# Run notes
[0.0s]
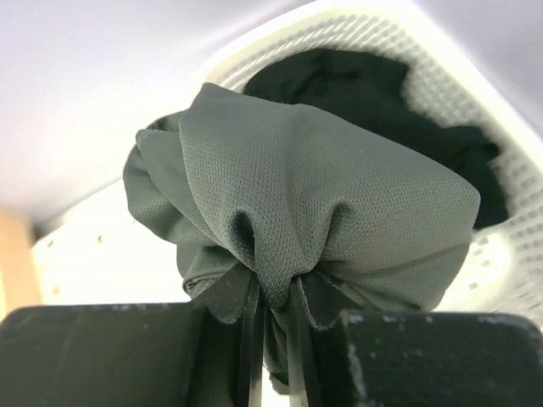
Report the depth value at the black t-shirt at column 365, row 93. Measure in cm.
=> 32.7cm.
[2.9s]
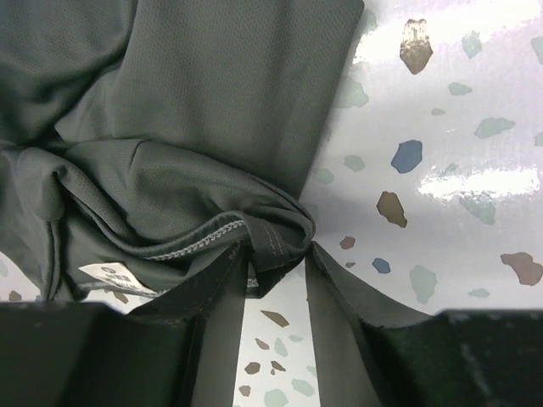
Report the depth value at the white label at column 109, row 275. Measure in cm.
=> 16.3cm.
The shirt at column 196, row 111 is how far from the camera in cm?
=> 14.5cm.
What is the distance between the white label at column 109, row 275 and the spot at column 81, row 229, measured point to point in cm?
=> 2.7cm.
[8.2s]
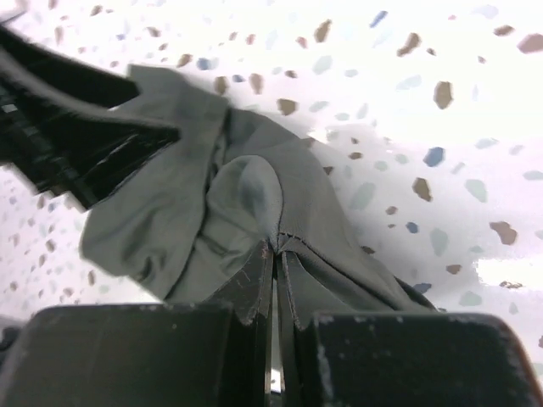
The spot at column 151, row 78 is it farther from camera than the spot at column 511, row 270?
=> Yes.
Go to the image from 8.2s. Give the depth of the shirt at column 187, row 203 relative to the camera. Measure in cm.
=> 34.4cm.
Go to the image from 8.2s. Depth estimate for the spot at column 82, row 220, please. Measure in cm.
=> 44.7cm.
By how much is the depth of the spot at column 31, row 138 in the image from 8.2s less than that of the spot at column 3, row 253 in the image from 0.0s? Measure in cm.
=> 17.0cm.
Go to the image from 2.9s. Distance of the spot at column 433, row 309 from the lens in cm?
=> 16.8cm.
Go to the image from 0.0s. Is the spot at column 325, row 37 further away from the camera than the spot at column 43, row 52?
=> Yes.
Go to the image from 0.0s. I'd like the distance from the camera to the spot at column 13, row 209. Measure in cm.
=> 39.7cm.
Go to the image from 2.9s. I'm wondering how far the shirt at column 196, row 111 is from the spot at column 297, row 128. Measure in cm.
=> 4.5cm.
